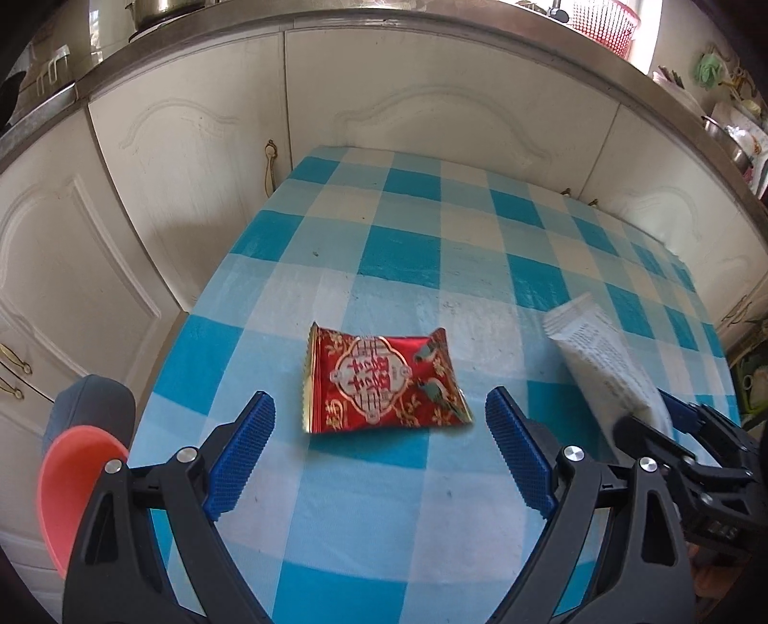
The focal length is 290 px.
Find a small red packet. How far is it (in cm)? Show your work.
Position in the image: (361, 382)
Edges: (305, 378), (452, 370)
Apparent size = √((452 − 305)² + (378 − 370)²) = 147 px
Physical size ≈ 7.2 cm
Depth = focal length × physical size ÷ apparent size = 290 × 7.2 ÷ 147 = 14.2 cm
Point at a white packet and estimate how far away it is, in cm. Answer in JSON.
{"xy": [614, 384], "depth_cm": 11.0}
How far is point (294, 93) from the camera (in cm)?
26.6
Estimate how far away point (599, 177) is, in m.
0.286
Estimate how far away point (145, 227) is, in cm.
46.1
